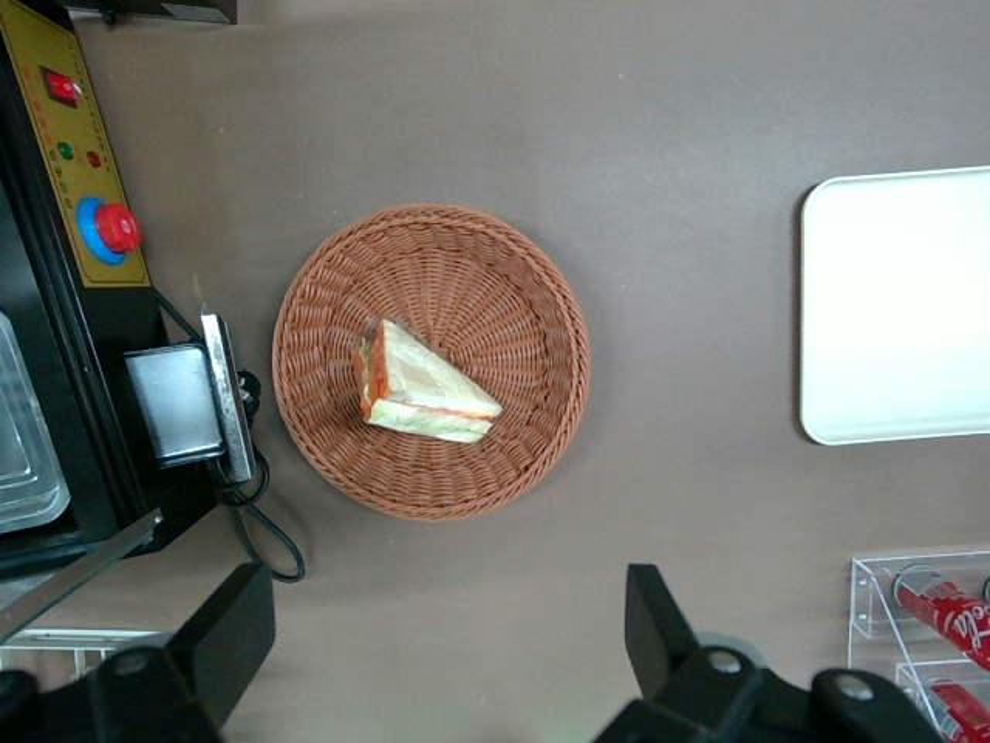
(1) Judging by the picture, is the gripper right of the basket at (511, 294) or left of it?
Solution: left
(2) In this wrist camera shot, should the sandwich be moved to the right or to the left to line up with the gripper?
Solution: right
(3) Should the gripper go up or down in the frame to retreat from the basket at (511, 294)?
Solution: down
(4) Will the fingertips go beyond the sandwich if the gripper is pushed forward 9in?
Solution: no
